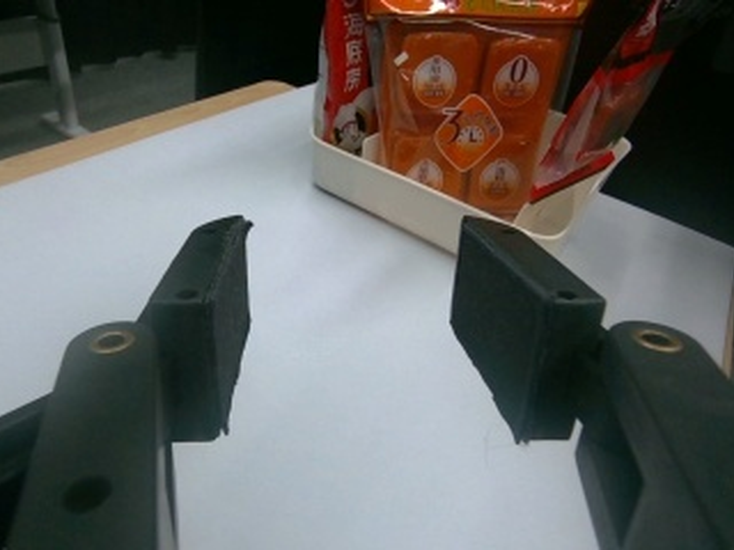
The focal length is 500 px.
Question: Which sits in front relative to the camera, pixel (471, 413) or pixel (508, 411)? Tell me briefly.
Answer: Pixel (508, 411) is nearer the lens.

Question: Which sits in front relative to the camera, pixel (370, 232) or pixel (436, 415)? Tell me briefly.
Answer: Pixel (436, 415) is nearer the lens.

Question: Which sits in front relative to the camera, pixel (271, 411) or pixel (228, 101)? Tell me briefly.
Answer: Pixel (271, 411) is nearer the lens.

